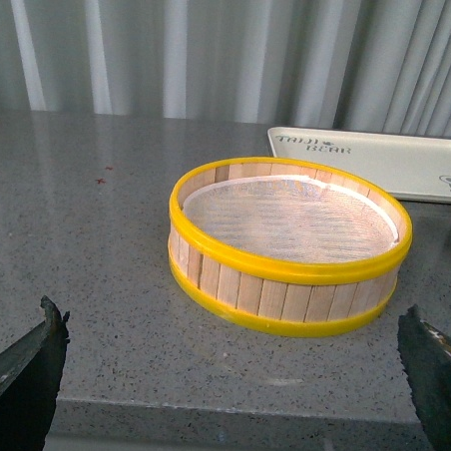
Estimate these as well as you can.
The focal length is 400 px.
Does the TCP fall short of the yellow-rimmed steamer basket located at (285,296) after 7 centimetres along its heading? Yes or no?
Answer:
yes
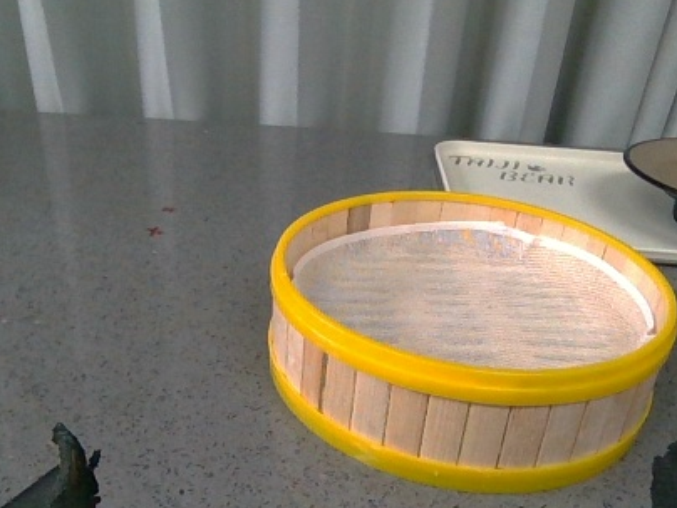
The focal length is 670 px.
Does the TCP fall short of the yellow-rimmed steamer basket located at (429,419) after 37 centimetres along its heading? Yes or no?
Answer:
no
